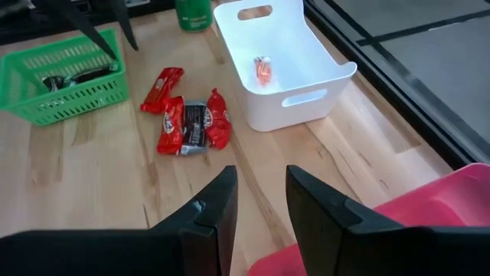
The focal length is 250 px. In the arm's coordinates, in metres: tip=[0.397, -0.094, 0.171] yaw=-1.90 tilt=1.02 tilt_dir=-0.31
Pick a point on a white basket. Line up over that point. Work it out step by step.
White basket: at (295, 100)
Going straight down, the gripper lands at: (260, 257)
Offset right in the picture ≈ 0.046 m
Offset up in the picture ≈ 0.162 m
Picture right, in the arm's axes = (cos(yaw), sin(yaw)) = (cos(-1.90), sin(-1.90)) = (-0.323, -0.946)
Picture up, in the arm's axes = (-sin(yaw), cos(yaw)) = (0.946, -0.323)
Move = offset right * picture right + offset up * picture up = 0.046 * (-0.323, -0.946) + 0.162 * (0.946, -0.323) = (0.138, -0.096) m
New position = tip + move = (0.397, -0.094) + (0.138, -0.096) = (0.535, -0.190) m
Distance to move = sqrt(0.138^2 + (-0.096)^2) = 0.168 m
Lined up before moving (within 0.02 m)? 0.168 >= 0.02, so no
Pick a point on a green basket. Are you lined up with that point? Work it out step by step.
Green basket: at (63, 57)
Going straight down, the gripper lands at: (260, 257)
Offset right in the picture ≈ -0.291 m
Offset up in the picture ≈ 0.273 m
Picture right, in the arm's axes = (cos(yaw), sin(yaw)) = (cos(-1.90), sin(-1.90)) = (-0.323, -0.946)
Picture up, in the arm's axes = (-sin(yaw), cos(yaw)) = (0.946, -0.323)
Move = offset right * picture right + offset up * picture up = -0.291 * (-0.323, -0.946) + 0.273 * (0.946, -0.323) = (0.352, 0.187) m
New position = tip + move = (0.397, -0.094) + (0.352, 0.187) = (0.749, 0.093) m
Distance to move = sqrt(0.352^2 + 0.187^2) = 0.399 m
Lined up (within 0.02 m)? 0.399 >= 0.02, so no
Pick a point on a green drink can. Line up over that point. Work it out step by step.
Green drink can: at (194, 14)
Going straight down, the gripper lands at: (260, 257)
Offset right in the picture ≈ -0.100 m
Offset up in the picture ≈ 0.375 m
Picture right, in the arm's axes = (cos(yaw), sin(yaw)) = (cos(-1.90), sin(-1.90)) = (-0.323, -0.946)
Picture up, in the arm's axes = (-sin(yaw), cos(yaw)) = (0.946, -0.323)
Move = offset right * picture right + offset up * picture up = -0.100 * (-0.323, -0.946) + 0.375 * (0.946, -0.323) = (0.387, -0.027) m
New position = tip + move = (0.397, -0.094) + (0.387, -0.027) = (0.784, -0.121) m
Distance to move = sqrt(0.387^2 + (-0.027)^2) = 0.388 m
Lined up before moving (within 0.02 m)? 0.388 >= 0.02, so no
